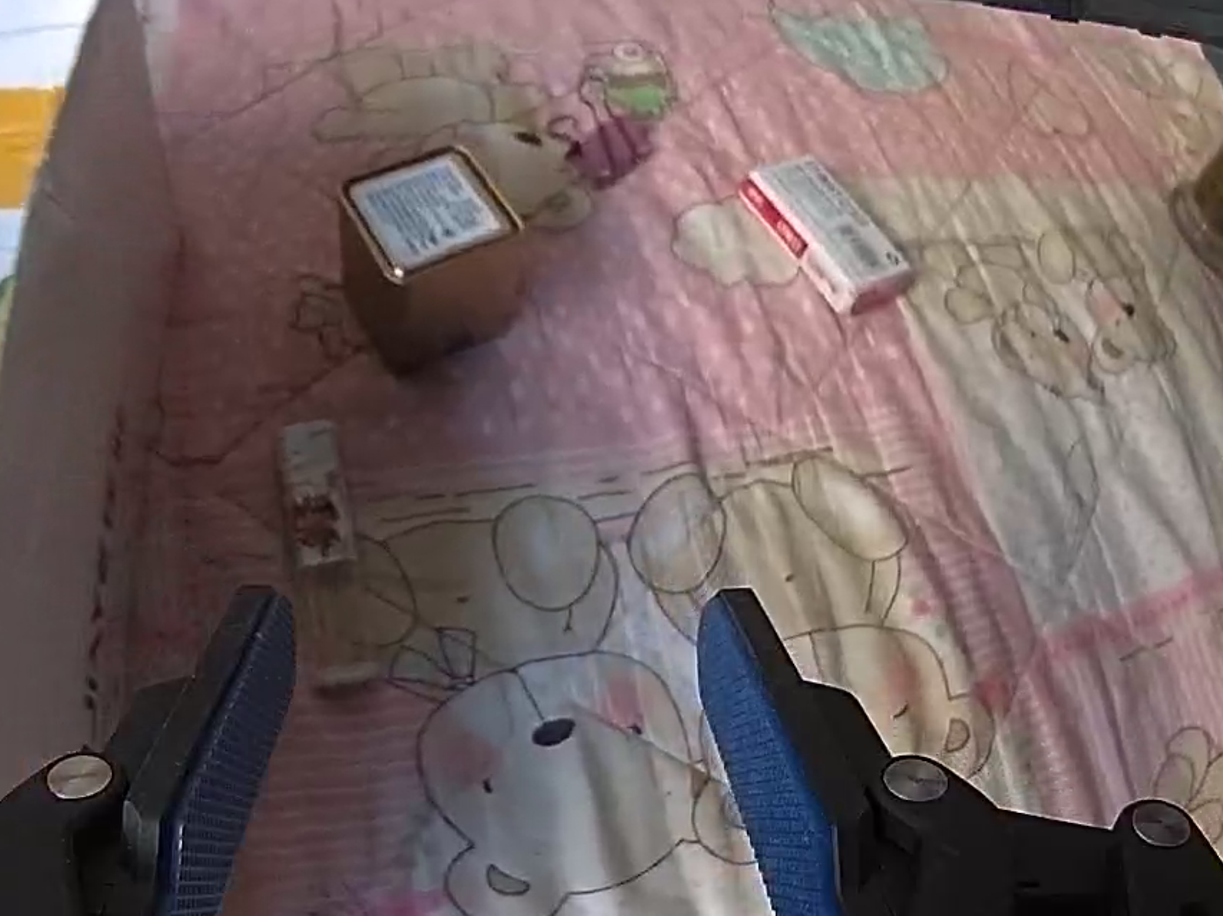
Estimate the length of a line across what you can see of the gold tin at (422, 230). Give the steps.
Real size ≈ 6.3 cm
Edges: (396, 163), (468, 344)
Size in pixels = √((468 − 396)² + (344 − 163)²) = 195 px
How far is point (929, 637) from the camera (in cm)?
25.6
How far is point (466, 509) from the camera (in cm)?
26.7
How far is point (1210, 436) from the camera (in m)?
0.313
